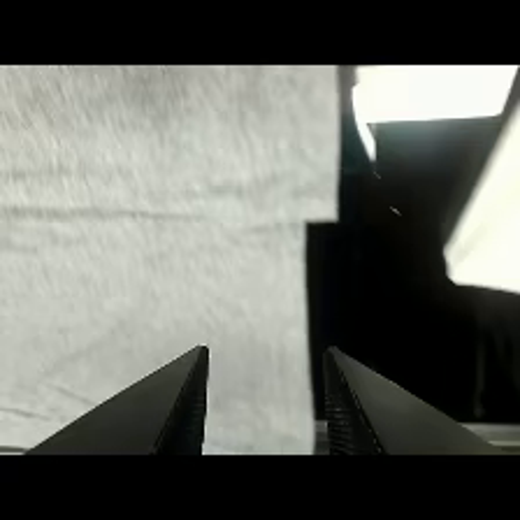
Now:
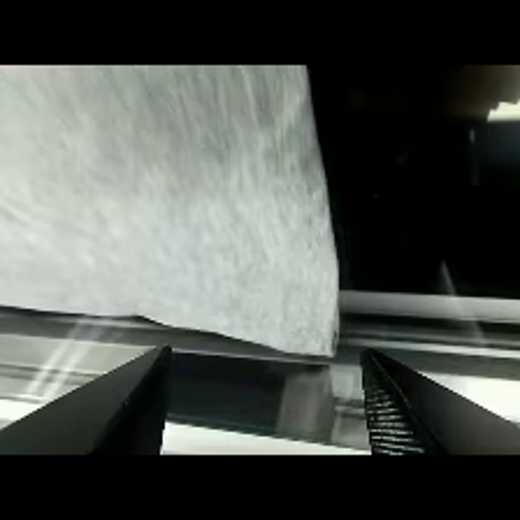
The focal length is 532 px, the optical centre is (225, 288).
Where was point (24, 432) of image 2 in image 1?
on the gripper
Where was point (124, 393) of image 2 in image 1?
on the gripper
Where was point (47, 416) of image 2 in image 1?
on the gripper
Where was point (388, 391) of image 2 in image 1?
on the gripper
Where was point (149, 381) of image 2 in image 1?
on the gripper
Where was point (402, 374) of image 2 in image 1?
on the gripper
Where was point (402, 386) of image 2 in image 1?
on the gripper
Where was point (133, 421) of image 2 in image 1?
on the gripper
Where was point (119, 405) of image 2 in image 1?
on the gripper
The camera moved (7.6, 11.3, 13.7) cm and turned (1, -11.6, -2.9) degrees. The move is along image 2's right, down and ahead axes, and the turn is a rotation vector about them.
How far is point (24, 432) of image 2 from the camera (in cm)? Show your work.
In image 1: it moves with the camera, so can't triangulate
Depth ≈ 10.9 cm
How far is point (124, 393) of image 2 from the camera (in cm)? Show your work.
In image 1: it moves with the camera, so can't triangulate
Depth ≈ 13.4 cm
